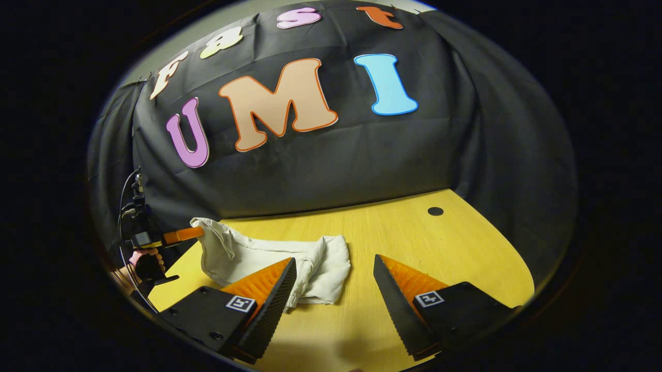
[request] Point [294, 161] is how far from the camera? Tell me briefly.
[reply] The distance from the camera to point [294, 161] is 53.1 cm.
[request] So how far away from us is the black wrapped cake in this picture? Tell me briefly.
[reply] The camera can't see the black wrapped cake from here.
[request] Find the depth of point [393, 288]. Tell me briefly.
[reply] In this image, the depth of point [393, 288] is roughly 8.9 cm.
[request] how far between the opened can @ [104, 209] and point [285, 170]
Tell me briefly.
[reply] I can't answer that: there isn't an opened can in the photo.
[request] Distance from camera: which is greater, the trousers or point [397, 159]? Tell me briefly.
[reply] Between the trousers and point [397, 159], the more distant from the lens is point [397, 159].
